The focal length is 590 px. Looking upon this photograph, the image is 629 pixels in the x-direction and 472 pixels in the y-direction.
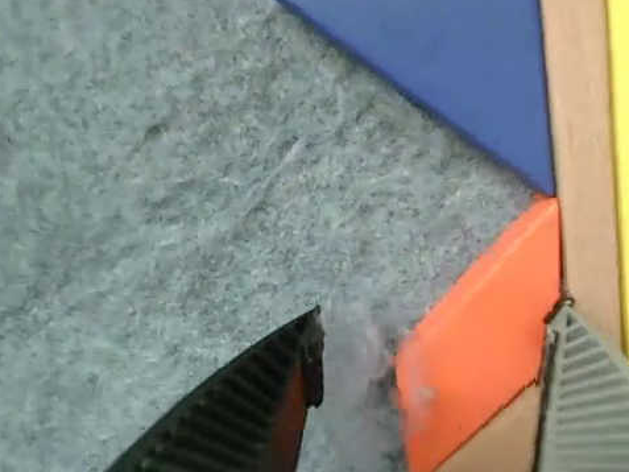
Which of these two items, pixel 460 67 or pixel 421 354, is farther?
pixel 421 354

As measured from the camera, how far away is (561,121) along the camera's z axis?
0.348 ft

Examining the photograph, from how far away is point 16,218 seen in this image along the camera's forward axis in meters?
0.141

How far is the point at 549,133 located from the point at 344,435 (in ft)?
0.286

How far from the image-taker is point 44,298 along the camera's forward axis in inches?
5.82

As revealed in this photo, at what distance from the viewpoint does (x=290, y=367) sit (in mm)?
113

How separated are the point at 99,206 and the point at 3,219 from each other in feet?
0.078

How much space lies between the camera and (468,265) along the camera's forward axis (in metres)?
0.128

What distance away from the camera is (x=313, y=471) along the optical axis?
0.153 m

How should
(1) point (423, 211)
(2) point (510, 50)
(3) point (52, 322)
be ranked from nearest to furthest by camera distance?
(2) point (510, 50), (1) point (423, 211), (3) point (52, 322)

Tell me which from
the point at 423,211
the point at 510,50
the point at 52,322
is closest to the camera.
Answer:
the point at 510,50

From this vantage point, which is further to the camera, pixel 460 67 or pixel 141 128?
pixel 141 128

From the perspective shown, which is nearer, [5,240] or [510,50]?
[510,50]

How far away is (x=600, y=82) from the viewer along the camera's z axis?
103mm

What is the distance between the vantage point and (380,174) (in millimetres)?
125

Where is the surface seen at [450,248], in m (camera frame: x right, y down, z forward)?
(0.030, 0.003, 0.128)

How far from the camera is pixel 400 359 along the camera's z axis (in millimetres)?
136

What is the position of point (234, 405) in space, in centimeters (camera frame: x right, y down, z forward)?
(-1.3, 2.8, 10.0)

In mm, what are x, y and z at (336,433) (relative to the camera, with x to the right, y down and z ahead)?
(6, 49, 148)

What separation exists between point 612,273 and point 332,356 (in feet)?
0.211

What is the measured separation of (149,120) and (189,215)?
0.022 metres

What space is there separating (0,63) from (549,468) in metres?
0.129
